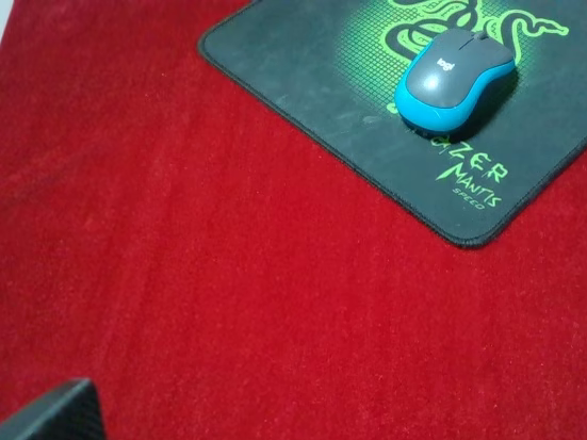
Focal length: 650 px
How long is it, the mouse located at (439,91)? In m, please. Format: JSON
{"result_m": 0.082}
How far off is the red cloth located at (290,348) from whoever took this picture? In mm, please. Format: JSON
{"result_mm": 369}
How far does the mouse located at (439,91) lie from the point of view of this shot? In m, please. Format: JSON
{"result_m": 0.419}
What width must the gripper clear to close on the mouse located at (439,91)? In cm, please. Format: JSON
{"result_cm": 5.2}
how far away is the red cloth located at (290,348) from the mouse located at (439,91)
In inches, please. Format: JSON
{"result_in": 7.5}
